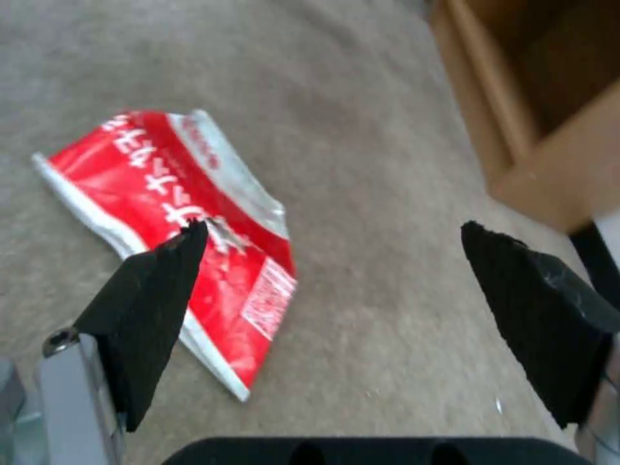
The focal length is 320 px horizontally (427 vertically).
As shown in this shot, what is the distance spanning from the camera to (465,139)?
0.585 m

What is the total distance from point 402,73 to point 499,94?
0.180 m

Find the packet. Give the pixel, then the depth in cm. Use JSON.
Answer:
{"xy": [181, 194], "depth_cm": 21.2}

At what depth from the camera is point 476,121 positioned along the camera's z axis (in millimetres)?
596

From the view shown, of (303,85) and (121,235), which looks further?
(303,85)

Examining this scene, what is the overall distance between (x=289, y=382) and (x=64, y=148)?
182 millimetres

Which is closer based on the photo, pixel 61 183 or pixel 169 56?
pixel 61 183

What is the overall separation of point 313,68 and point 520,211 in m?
0.450

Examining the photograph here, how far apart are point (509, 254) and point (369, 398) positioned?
18.5cm

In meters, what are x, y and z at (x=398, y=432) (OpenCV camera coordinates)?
(0.073, 0.124, 0.260)

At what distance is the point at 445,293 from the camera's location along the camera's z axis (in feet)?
1.201

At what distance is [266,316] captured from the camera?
0.210 meters

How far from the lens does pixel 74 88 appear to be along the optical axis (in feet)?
0.727

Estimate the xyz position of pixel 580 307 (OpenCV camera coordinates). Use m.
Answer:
(0.065, 0.013, 0.075)

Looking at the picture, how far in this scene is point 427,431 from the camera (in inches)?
10.82

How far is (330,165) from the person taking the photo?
13.45 inches

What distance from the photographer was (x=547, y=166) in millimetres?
504

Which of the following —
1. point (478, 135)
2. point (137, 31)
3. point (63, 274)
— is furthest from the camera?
point (478, 135)
